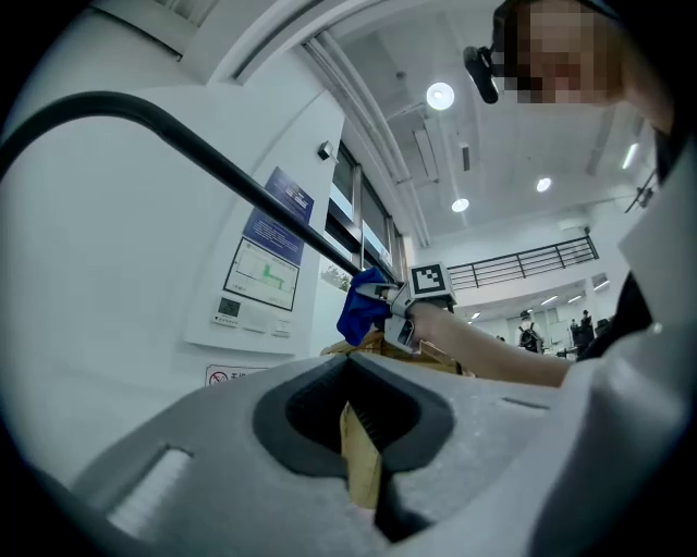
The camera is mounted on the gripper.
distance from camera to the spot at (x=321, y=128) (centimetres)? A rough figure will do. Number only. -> 124
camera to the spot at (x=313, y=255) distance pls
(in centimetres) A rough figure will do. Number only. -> 86
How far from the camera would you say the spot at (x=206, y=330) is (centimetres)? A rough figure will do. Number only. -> 39
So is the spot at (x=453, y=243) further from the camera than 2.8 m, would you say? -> yes
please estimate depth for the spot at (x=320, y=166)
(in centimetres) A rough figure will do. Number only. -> 109
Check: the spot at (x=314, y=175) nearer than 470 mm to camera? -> no
